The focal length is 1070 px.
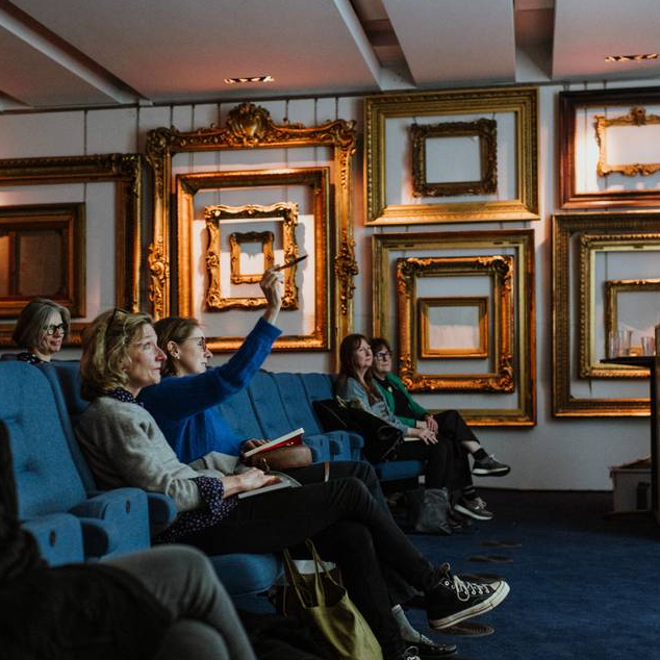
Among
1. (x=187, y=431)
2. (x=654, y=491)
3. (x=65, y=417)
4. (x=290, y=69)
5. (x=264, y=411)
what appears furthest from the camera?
(x=290, y=69)

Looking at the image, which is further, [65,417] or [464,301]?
[464,301]

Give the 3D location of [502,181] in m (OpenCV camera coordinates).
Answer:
(1.24, -1.06, 7.69)

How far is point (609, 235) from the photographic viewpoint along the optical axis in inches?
296

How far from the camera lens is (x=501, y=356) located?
7.61m

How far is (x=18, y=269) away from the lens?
8257 millimetres

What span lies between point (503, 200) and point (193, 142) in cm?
235

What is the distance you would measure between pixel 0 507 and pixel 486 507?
551 centimetres

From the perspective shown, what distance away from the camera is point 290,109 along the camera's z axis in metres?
7.99

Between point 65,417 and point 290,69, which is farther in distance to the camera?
point 290,69

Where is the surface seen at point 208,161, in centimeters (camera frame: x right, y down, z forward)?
(-91, -127, 808)

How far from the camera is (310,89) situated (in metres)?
7.89

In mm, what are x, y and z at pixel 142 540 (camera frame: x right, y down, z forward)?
(-439, 492, 2490)

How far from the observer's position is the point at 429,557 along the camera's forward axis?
16.3ft

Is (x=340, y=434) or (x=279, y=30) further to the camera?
(x=279, y=30)

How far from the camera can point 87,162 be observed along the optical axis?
26.7ft

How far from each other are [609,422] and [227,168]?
3.36 meters

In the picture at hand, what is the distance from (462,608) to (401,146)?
520 cm

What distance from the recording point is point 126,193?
8.12 meters

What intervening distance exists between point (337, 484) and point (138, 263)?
5.43 meters

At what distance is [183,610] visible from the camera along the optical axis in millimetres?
1612

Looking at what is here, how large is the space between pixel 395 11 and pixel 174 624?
17.5 ft

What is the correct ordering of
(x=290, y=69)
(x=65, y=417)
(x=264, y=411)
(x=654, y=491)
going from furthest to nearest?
1. (x=290, y=69)
2. (x=654, y=491)
3. (x=264, y=411)
4. (x=65, y=417)
